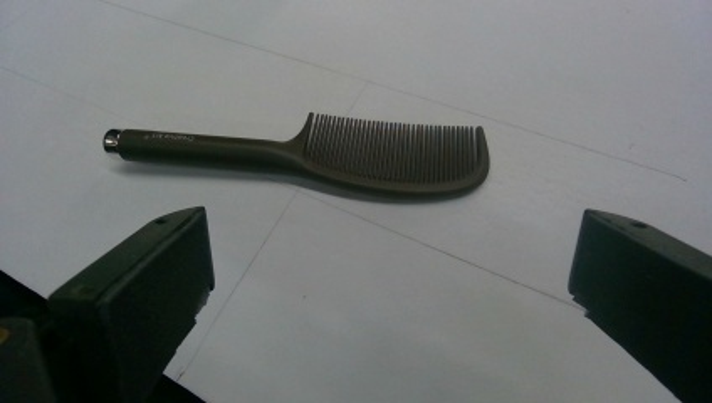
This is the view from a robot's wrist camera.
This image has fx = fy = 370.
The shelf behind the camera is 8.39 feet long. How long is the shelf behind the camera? 8.39 feet
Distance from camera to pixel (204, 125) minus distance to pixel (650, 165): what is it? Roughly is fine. Approximately 4 centimeters
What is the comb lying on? The comb is lying on a white surface marked with thin lines.
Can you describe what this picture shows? A dark comb with a handle lies on a white surface with faint lines, with two dark gripper fingers reaching in from the lower left and right.
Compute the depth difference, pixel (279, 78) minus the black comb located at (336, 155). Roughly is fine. Approximately 4 centimeters
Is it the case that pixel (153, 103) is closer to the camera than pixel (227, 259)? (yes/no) No
